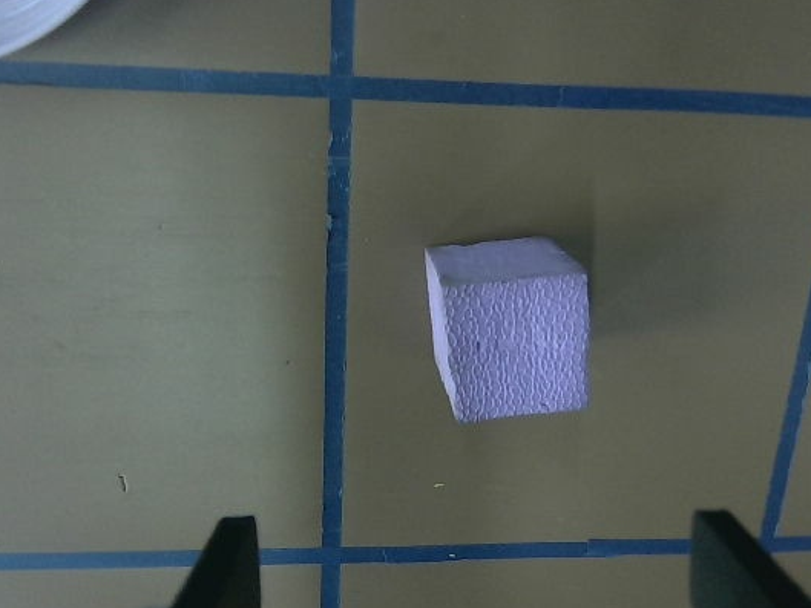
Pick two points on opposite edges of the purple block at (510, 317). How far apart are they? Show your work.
Physical size ≈ 7.8 cm
Endpoints: (503, 241), (520, 415)
Size in pixels = √((520 − 503)² + (415 − 241)²) = 175 px
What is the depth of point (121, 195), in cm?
31.0
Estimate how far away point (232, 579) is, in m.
0.12
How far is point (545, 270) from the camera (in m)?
0.28
